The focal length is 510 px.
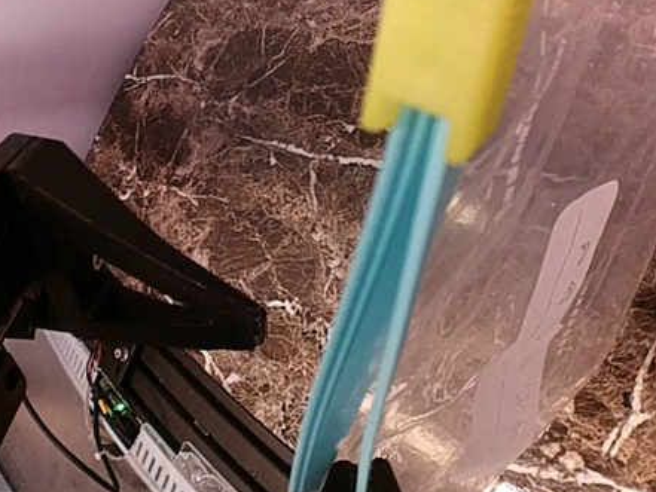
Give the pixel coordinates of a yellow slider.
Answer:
[451,36]

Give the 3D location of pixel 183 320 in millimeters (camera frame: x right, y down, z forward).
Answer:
(-38, 20, 131)

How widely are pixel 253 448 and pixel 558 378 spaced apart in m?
0.218

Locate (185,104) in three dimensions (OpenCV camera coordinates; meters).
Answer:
(-0.145, -0.140, 0.486)

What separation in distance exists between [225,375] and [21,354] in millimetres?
385

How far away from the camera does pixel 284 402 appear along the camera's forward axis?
344mm

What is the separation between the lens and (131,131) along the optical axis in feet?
1.745

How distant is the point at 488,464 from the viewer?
0.260 metres

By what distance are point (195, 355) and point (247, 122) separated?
201 millimetres

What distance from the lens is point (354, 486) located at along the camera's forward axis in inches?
3.27

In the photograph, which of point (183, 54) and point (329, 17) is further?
point (183, 54)

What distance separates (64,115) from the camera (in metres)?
0.574

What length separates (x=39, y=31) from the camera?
0.506 metres

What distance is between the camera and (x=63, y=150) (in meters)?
0.124

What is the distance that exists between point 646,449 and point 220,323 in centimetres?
22.9

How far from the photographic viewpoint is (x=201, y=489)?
14.39 inches

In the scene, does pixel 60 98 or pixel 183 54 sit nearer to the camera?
pixel 183 54
